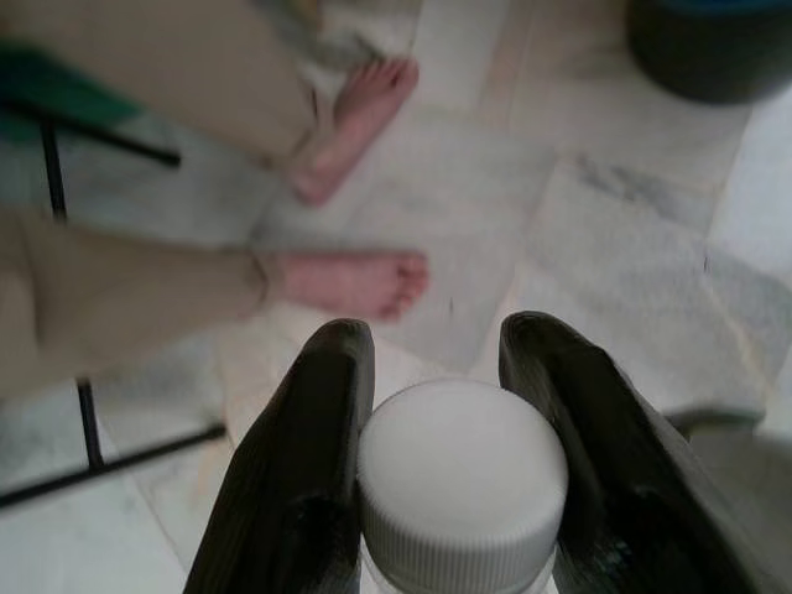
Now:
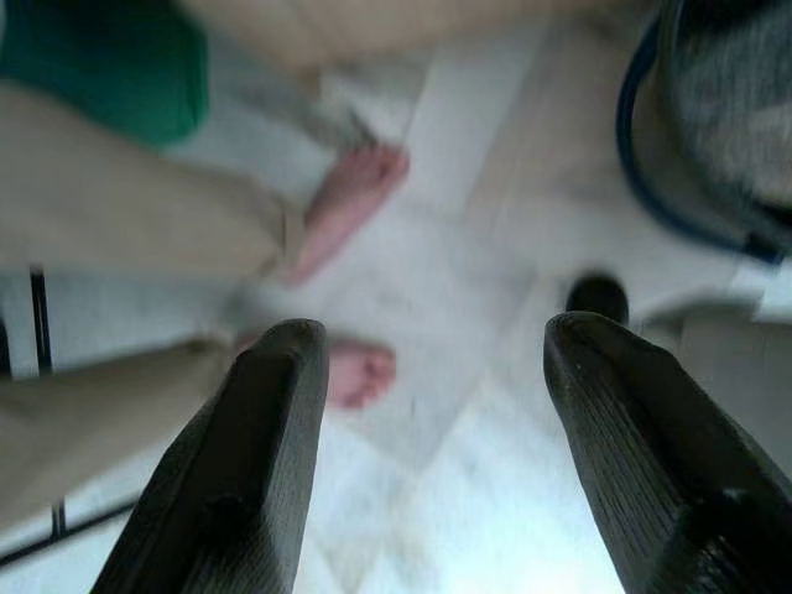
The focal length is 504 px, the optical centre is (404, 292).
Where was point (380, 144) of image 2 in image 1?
[388, 60]
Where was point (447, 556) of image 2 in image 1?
hidden
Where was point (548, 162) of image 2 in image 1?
[552, 53]
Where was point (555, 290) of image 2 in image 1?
[575, 169]
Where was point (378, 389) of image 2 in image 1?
[412, 292]
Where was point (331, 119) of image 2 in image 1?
[338, 43]
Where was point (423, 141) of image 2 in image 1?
[430, 51]
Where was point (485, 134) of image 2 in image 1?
[489, 35]
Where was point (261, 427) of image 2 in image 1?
on the gripper
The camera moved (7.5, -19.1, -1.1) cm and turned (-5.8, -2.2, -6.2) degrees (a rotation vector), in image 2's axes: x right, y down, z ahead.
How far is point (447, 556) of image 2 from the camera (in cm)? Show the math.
Match in image 1: hidden, so can't triangulate
Depth ≈ 64.5 cm
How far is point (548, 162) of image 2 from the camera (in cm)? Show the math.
Match in image 1: (552, 53)
Lens distortion: small
Corrected for the turn = (552, 53) rotated by (5.8, 2.2, 6.2) degrees = (612, 4)
Shift in y = 4 - 162 = -158 px
Pixels from centre = 4 - 292 = -288 px
Depth = (focal length * move down - pixels from centre * move ahead) / shift = (504 * (-19.1) - (-288) * (-1.1)) / (-158) = (-9626.4 - 316.8) / (-158) = -9943.2 / (-158) = 62.9 cm
